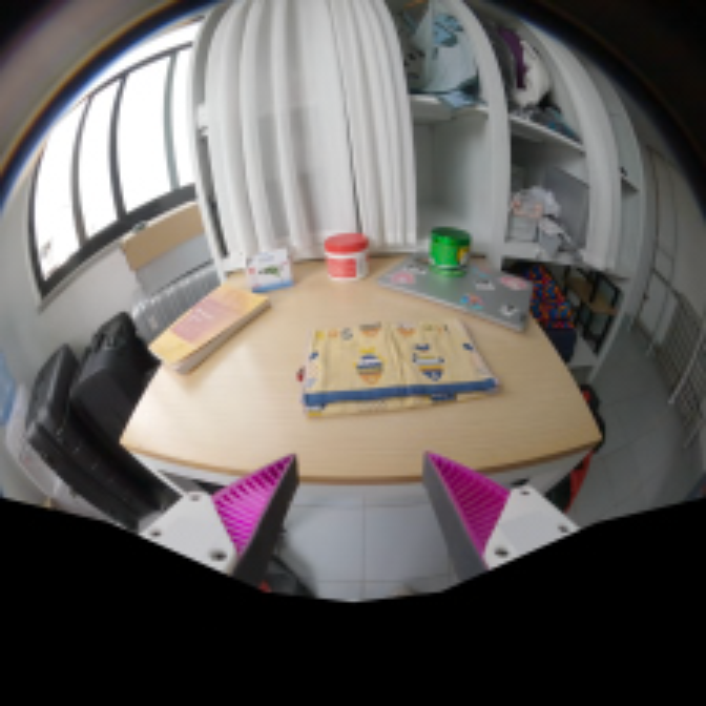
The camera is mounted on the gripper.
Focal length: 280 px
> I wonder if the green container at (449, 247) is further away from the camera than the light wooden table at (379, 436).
Yep.
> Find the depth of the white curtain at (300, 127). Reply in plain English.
Roughly 470 millimeters.
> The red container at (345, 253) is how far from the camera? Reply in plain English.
The depth is 552 millimeters.
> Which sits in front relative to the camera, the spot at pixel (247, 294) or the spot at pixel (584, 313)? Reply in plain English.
That would be the spot at pixel (247, 294).
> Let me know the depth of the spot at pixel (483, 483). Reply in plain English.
About 105 millimeters.
